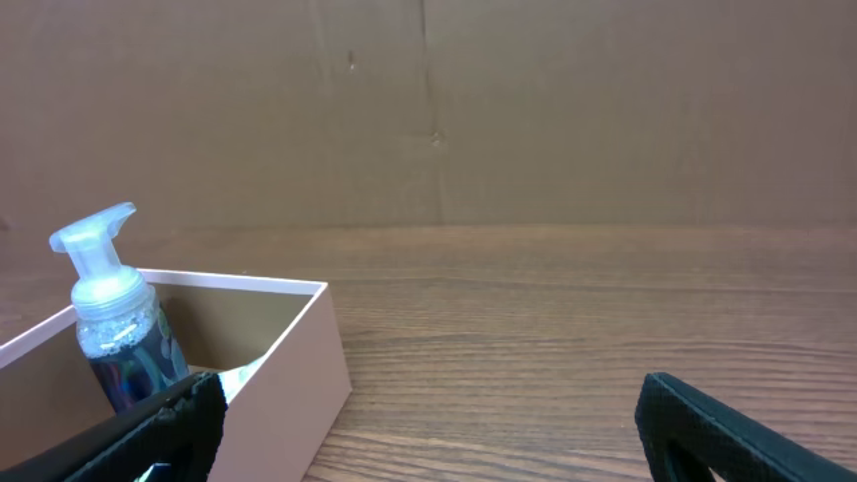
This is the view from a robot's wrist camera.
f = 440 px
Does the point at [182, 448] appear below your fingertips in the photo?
Yes.
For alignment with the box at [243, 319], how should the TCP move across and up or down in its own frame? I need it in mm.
It's 150 millimeters to the left and 135 millimeters down in the gripper's frame.
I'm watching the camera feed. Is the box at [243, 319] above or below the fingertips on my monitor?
In the image, the box at [243, 319] is above the fingertips.
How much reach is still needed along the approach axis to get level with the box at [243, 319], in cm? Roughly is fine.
Approx. 22 centimeters.
